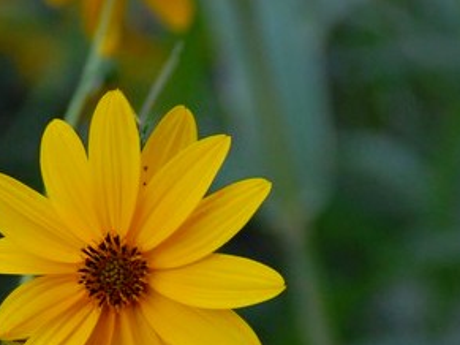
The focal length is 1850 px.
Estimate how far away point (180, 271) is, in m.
0.401
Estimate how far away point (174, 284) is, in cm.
40.0
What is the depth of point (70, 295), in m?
0.404
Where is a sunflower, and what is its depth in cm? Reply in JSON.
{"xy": [124, 268], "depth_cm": 40.7}
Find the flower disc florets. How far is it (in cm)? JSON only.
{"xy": [113, 272], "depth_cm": 40.7}
